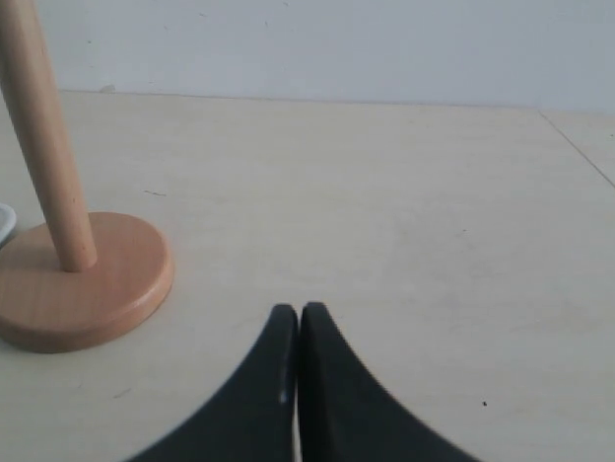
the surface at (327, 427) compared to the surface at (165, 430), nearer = the surface at (327, 427)
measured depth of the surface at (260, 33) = 60.1 centimeters
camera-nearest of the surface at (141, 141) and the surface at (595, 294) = the surface at (595, 294)
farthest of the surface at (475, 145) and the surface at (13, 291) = the surface at (475, 145)
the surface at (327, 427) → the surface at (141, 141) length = 52.7 centimeters
